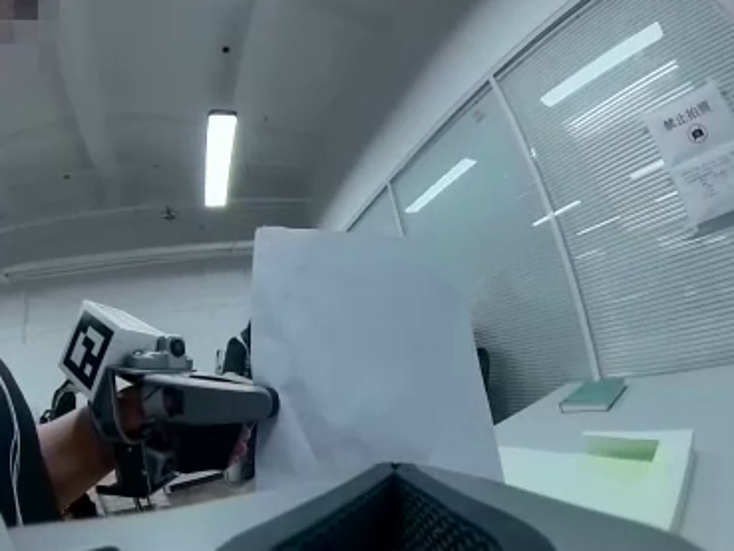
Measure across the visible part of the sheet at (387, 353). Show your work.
Real span: about 19.2 cm
Endpoints: (251, 358), (474, 351)
Span in pixels = sqrt((474 - 251)^2 + (358 - 351)^2) = 223 px
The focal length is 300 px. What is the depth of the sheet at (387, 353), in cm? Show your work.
Distance from the camera = focal length * real span / span in pixels = 300 * 19.2 / 223 = 25.8 cm
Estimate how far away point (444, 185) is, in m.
1.878
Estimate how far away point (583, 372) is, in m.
1.275
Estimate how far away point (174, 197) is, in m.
3.214
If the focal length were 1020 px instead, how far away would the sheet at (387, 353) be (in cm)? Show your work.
Distance from the camera = focal length * real span / span in pixels = 1020 * 19.2 / 223 = 87.8 cm
